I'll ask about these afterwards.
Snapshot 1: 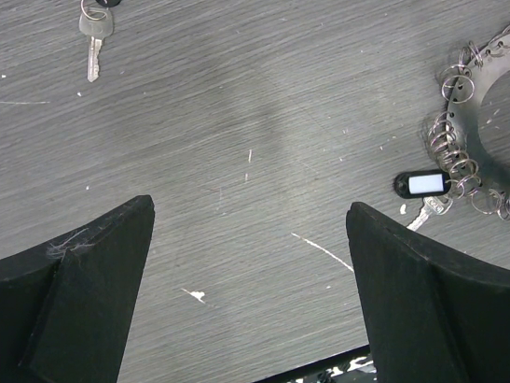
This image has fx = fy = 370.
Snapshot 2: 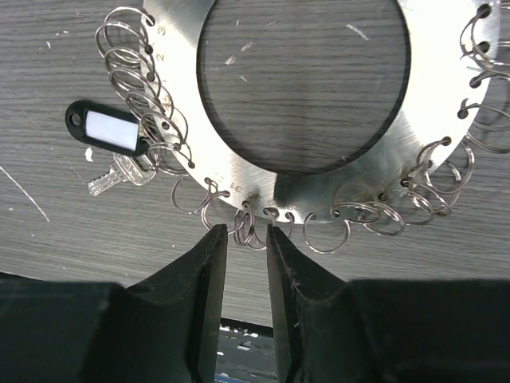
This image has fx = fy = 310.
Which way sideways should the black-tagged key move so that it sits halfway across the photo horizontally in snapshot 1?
Left.
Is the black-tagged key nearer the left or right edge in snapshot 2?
Left.
